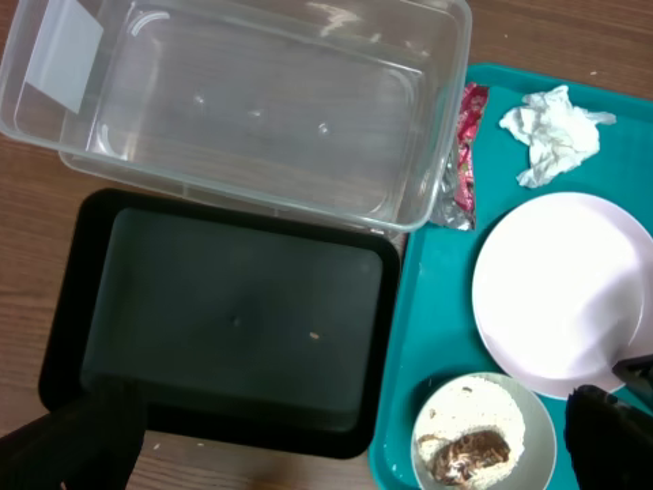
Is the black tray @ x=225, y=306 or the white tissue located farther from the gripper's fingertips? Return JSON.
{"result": "white tissue"}

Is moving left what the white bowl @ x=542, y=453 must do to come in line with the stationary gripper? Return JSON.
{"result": true}

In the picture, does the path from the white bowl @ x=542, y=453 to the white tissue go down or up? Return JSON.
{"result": "up"}

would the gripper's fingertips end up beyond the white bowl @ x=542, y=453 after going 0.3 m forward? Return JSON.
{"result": true}

